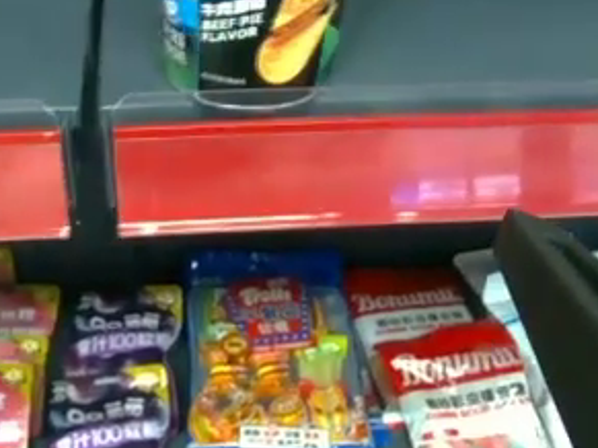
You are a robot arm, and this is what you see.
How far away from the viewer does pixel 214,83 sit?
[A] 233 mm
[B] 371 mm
A
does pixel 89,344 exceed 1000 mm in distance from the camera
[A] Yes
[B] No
B
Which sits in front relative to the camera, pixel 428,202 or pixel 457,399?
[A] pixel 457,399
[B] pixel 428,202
B
